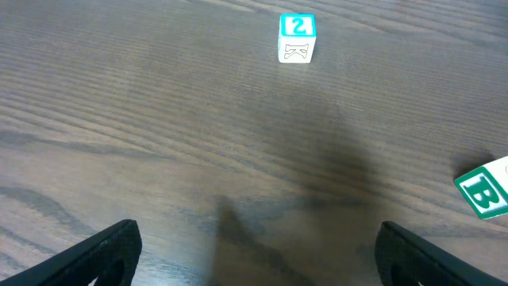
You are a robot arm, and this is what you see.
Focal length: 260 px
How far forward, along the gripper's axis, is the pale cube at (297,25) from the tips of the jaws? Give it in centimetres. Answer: Roughly 16.9 cm
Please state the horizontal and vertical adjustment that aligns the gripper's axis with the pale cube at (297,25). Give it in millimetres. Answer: 35 mm right; 66 mm up
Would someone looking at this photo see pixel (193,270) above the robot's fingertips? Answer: No
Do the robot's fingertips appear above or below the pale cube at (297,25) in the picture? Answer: Below
